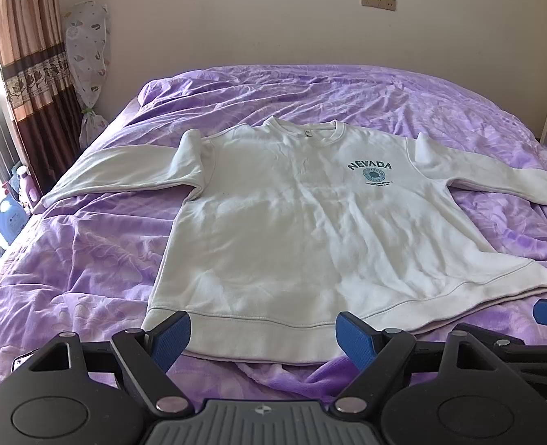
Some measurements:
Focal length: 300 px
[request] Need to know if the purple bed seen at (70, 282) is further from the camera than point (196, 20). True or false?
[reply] false
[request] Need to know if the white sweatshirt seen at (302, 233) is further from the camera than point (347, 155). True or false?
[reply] false
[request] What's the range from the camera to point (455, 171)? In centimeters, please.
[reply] 61
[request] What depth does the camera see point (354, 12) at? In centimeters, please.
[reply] 167
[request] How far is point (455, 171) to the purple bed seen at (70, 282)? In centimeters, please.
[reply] 77
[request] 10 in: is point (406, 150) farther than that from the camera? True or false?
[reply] true
